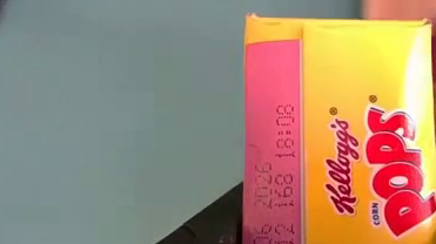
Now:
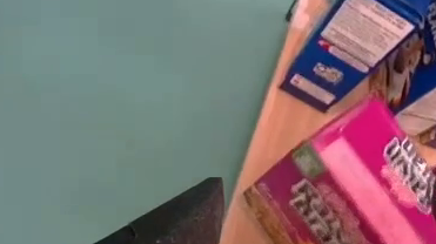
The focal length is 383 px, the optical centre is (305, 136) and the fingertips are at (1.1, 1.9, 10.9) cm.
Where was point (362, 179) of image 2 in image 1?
out of view
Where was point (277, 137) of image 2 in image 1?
[391, 15]
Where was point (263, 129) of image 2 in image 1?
[376, 9]
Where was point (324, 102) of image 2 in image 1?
out of view
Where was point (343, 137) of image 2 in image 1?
out of view
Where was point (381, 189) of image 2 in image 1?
out of view
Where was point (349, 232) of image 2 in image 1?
out of view
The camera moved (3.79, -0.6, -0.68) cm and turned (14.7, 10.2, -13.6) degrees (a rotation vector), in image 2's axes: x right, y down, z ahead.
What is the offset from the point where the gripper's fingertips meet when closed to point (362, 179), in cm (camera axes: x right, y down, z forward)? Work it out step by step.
In image 1: out of view, so can't triangulate
Depth ≈ 13.8 cm
Right of the camera = (x − centre x) × depth ÷ focal length = (362 − 305) × 13.8 ÷ 383 = 2.1 cm
Down from the camera = (y − centre y) × depth ÷ focal length = (179 − 136) × 13.8 ÷ 383 = 1.5 cm
From the fingertips = (right, down, depth) − fingertips = (2.1, 1.5, 13.8) − (1.1, 1.9, 10.9) = (1.0, -0.4, 2.9) cm
Would the fingertips close on that exact spot? no
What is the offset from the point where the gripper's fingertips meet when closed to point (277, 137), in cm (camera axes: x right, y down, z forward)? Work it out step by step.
In image 1: (391, 15)
Lens distortion: small
Corrected for the turn = (391, 15) rotated by (-14.7, -10.2, 13.6) degrees = (333, 132)
Parallax in x = 333 − 277 = 56 px
Pixels from centre = 333 − 305 = 28 px
Depth = (focal length × move right − pixels from centre × move ahead) ÷ parallax = (383 × 3.79 − 28 × (-0.68)) ÷ 56 = (1451.57 − (-19.04)) ÷ 56 = 1470.61 ÷ 56 = 26.3 cm
Right of the camera = (x − centre x) × depth ÷ focal length = (277 − 305) × 26.3 ÷ 383 = -1.9 cm
Down from the camera = (y − centre y) × depth ÷ focal length = (137 − 136) × 26.3 ÷ 383 = 0.1 cm
From the fingertips = (right, down, depth) − fingertips = (-1.9, 0.1, 26.3) − (1.1, 1.9, 10.9) = (-3.0, -1.8, 15.4) cm
Would the fingertips close on that exact spot? no
